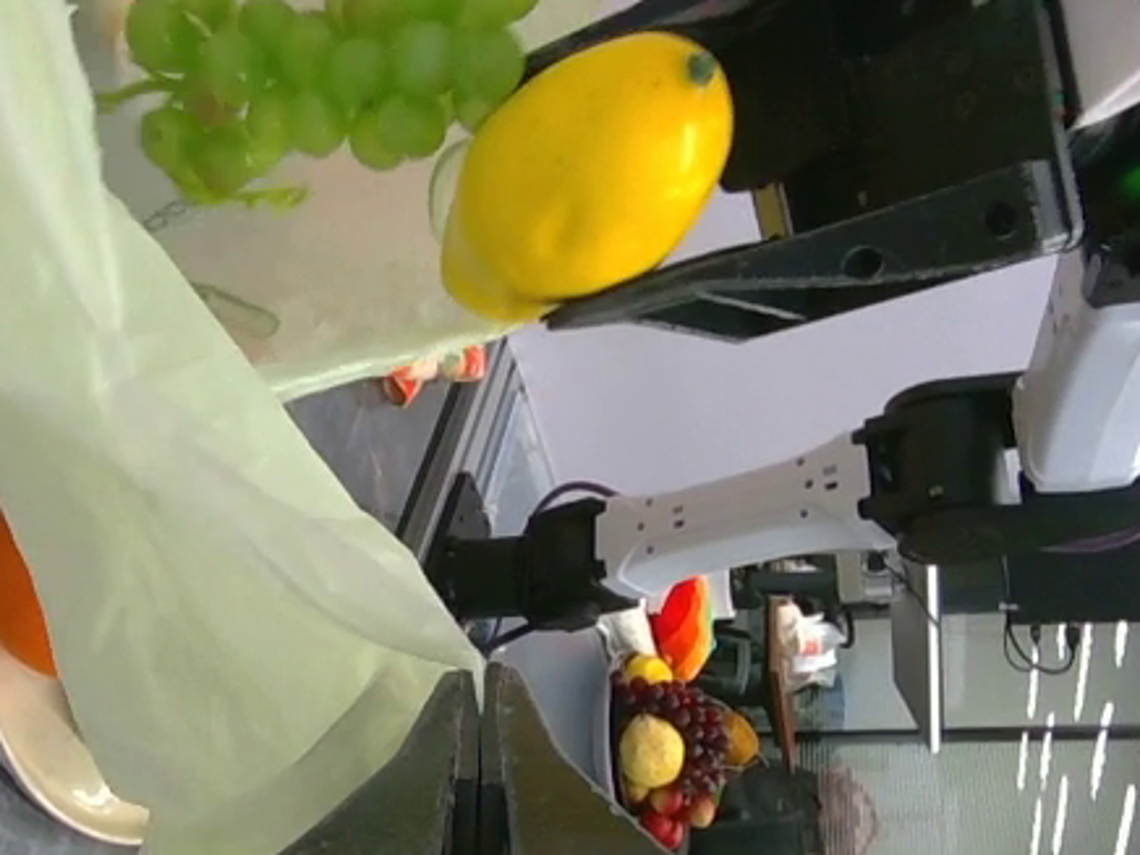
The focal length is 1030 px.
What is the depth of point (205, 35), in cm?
26.3
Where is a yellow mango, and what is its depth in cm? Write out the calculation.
Pixel: (586, 168)
Edges: (442, 236), (730, 111)
Span in the image = √((730 - 442)² + (236 - 111)²) = 314 px
True span ≈ 7.9 cm
Distance = focal length · true span / span in the image = 1030 · 7.9 / 314 = 25.9 cm
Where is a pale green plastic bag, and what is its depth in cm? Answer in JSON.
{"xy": [84, 398], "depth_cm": 16.6}
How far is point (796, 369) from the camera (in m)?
0.965
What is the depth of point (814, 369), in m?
0.960
